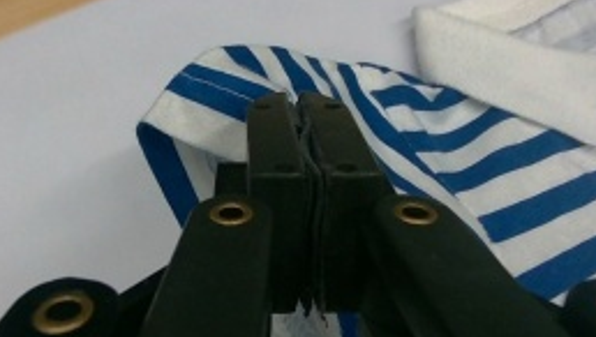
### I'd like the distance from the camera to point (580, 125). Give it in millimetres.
194 millimetres.

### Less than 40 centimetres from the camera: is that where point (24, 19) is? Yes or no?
Yes.

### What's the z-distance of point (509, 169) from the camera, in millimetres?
187 millimetres.

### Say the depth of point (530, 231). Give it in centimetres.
17.6 centimetres.

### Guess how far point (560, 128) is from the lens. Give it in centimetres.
19.4 centimetres.

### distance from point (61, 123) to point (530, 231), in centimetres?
17.7 centimetres.

